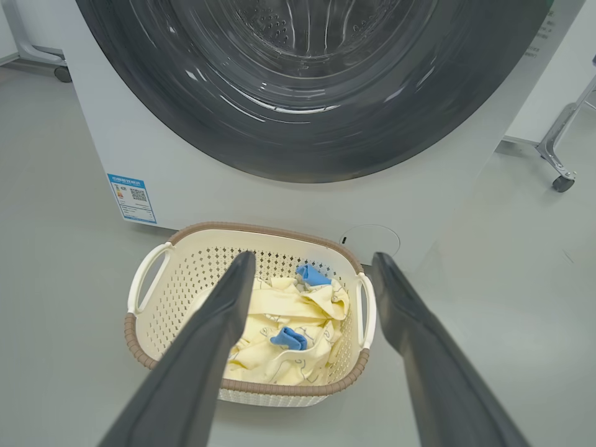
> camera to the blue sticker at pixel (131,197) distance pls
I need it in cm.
Somewhere near 55.8 cm.
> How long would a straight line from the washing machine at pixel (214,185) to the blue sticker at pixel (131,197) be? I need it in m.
Straight line: 0.168 m.
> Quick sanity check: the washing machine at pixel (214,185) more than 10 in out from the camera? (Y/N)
Y
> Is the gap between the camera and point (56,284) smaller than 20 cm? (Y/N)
N
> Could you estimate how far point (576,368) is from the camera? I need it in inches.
I'd estimate 20.9 in.
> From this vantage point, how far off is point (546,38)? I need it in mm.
It's 300 mm away.
